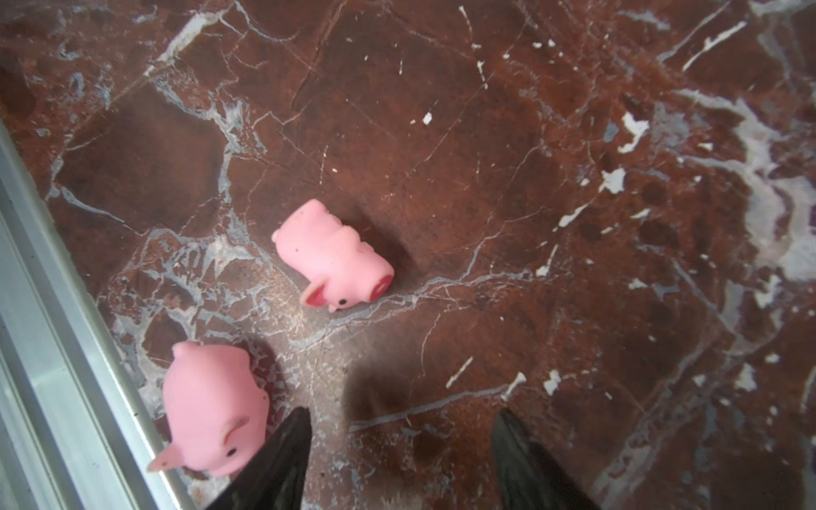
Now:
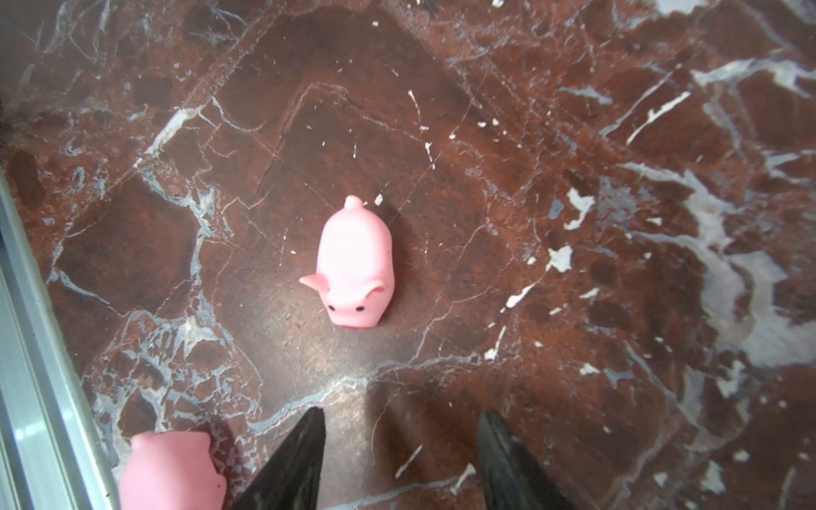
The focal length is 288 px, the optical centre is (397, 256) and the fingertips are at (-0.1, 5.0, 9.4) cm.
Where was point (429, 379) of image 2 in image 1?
[480, 295]
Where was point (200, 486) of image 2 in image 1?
[249, 395]
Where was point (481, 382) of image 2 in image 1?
[532, 297]
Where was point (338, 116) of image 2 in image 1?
[381, 29]
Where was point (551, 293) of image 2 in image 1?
[603, 213]
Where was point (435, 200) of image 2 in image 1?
[487, 120]
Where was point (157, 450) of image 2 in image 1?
[203, 358]
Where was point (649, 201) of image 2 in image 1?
[701, 127]
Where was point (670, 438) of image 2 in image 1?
[710, 345]
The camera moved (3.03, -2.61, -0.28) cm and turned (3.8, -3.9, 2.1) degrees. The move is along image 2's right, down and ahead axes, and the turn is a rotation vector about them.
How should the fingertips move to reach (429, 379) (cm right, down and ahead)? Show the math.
In image 1: (480, 295)
Lens distortion: small
Without the rotation = (480, 295) rotated by (-3.8, 3.9, -2.1) degrees = (505, 312)
Parallax in x = 505 - 429 = 76 px
Pixels from centre = 505 - 397 = 108 px
Depth = (focal length × move right - pixels from centre × move ahead) / parallax = (288 × 3.03 - 108 × (-0.28)) / 76 = (872.64 - (-30.24)) / 76 = 902.88 / 76 = 11.9 cm
Right of the camera ≈ 1.3 cm
Down from the camera ≈ 4.8 cm
Offset = (right, down, depth) - fingertips = (1.3, 4.8, 11.9) - (-0.1, 5.0, 9.4) = (1.4, -0.2, 2.5) cm
If I closed now, would that point be between the fingertips? no
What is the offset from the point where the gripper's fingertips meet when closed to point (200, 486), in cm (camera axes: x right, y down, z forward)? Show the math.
In image 1: (249, 395)
Lens distortion: small
Without the rotation = (249, 395) rotated by (-3.8, 3.9, -2.1) degrees = (274, 420)
Parallax in x = 274 - 200 = 74 px
Pixels from centre = 274 - 397 = -123 px
Depth = (focal length × move right - pixels from centre × move ahead) / parallax = (288 × 3.03 - (-123) × (-0.28)) / 74 = (872.64 - 34.44) / 74 = 838.2 / 74 = 11.3 cm
Right of the camera ≈ -7.7 cm
Down from the camera ≈ 8.5 cm
Offset = (right, down, depth) - fingertips = (-7.7, 8.5, 11.3) - (-0.1, 5.0, 9.4) = (-7.6, 3.5, 1.9) cm
If I closed now, would that point be between the fingertips? no
